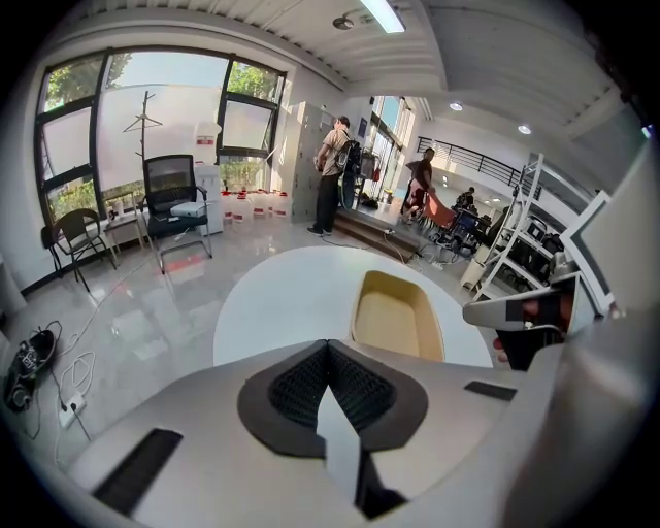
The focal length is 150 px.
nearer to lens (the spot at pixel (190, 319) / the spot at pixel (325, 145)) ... the spot at pixel (190, 319)
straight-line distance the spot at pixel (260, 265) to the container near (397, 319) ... 0.27 m
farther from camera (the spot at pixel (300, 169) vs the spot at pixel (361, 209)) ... the spot at pixel (361, 209)
